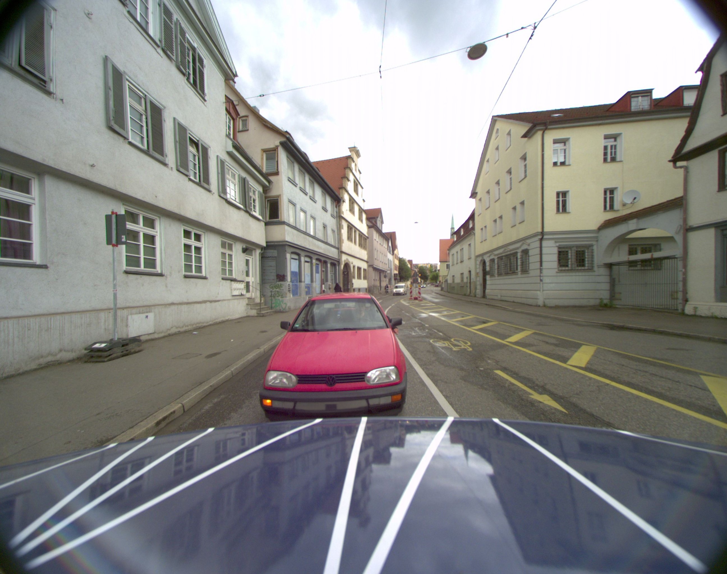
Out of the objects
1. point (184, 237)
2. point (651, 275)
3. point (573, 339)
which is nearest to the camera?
point (573, 339)

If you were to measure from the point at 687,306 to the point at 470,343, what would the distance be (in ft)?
35.6

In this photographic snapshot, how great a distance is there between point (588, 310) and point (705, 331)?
641 cm

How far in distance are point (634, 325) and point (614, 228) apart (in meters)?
7.74

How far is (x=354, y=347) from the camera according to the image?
10.7 ft

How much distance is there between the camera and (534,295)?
1601 centimetres

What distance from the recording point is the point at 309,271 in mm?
17728

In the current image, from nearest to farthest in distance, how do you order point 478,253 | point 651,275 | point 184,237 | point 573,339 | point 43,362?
point 43,362, point 573,339, point 184,237, point 651,275, point 478,253

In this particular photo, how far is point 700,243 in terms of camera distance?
1008 cm

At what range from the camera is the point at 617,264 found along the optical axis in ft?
46.4

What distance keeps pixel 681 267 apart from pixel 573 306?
494 centimetres

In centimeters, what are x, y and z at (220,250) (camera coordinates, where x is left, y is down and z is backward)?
(580, -159, -1028)

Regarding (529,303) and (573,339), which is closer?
(573,339)

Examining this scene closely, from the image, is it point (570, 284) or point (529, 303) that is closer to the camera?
point (570, 284)

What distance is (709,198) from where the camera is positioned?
32.1ft

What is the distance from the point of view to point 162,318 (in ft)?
23.3

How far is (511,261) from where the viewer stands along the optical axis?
20159mm

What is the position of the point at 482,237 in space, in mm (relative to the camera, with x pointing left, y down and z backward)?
(-11698, -5240, -25394)

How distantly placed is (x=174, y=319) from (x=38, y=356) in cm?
312

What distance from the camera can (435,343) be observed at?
7.08 m

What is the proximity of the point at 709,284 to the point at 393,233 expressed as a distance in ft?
180

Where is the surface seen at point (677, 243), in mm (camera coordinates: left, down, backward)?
(-13434, -2000, -10975)
